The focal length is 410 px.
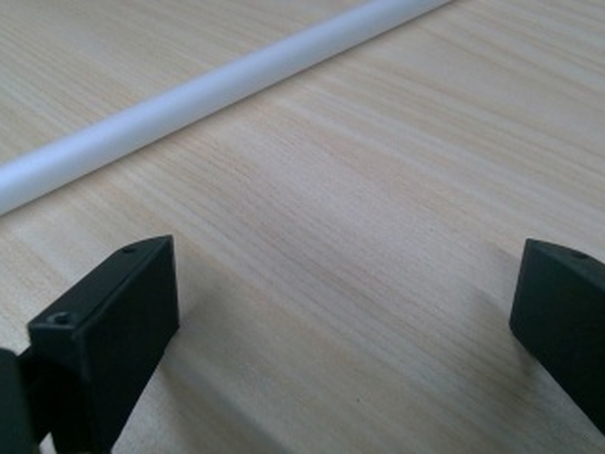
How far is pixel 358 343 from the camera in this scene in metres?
0.10

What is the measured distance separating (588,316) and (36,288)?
0.12 m

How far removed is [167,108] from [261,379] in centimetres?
8.7

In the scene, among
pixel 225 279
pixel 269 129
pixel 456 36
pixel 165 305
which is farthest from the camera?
pixel 456 36

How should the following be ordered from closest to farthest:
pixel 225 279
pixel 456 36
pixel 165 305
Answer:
pixel 165 305
pixel 225 279
pixel 456 36

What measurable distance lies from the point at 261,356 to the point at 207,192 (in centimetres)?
5.0

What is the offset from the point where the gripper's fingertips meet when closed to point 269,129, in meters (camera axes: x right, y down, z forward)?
(-0.020, -0.037, 0.018)

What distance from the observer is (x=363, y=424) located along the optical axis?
9.0 centimetres

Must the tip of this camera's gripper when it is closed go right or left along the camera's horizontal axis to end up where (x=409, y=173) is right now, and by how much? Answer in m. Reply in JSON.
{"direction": "right", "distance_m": 0.023}

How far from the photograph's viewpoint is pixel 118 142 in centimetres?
12.6

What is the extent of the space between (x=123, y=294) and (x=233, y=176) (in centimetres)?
6.4

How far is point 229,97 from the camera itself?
0.14m

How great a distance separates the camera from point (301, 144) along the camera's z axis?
0.13 metres

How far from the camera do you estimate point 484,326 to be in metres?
0.10

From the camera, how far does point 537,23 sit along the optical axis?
0.16 m

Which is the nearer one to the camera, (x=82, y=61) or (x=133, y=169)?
(x=133, y=169)

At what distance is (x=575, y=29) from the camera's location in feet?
0.51

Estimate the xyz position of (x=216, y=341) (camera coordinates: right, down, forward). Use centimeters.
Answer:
(-2.1, 2.8, 9.9)

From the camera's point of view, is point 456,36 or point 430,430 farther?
point 456,36

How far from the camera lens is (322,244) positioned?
111 millimetres

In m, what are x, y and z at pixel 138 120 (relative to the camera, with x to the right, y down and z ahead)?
(-0.050, -0.033, 0.126)

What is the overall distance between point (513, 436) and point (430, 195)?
0.06 metres

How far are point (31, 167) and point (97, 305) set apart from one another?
0.08 meters

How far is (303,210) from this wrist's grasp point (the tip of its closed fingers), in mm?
15

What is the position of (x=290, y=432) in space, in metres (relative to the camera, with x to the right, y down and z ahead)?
(-0.003, 0.045, 0.089)

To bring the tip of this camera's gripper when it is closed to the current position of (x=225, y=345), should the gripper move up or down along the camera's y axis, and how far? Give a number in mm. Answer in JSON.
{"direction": "down", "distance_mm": 22}

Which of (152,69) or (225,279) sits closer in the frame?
(225,279)
